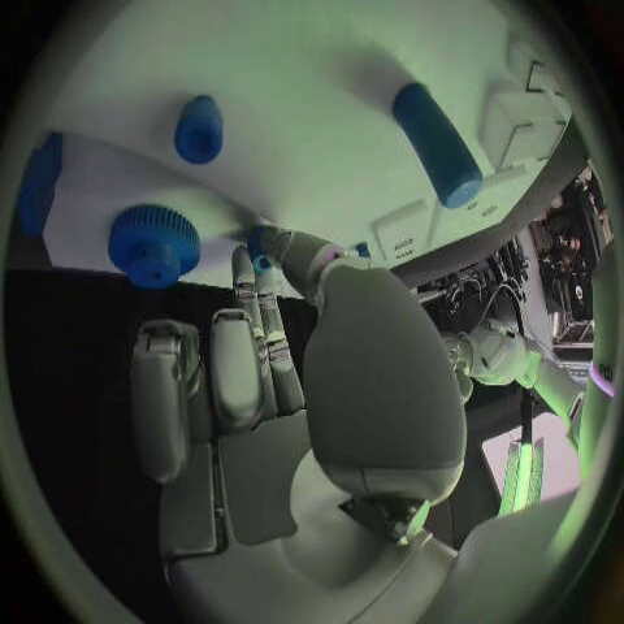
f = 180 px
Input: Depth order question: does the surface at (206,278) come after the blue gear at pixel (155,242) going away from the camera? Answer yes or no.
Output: yes
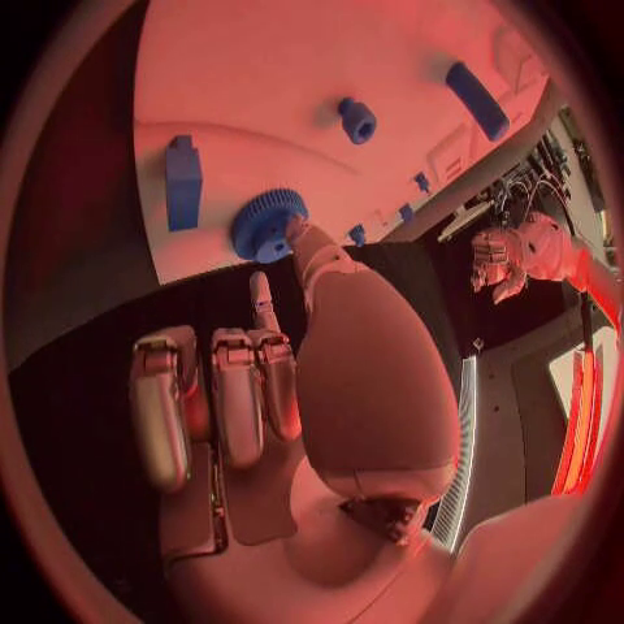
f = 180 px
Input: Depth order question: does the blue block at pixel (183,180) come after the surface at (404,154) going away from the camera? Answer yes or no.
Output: no
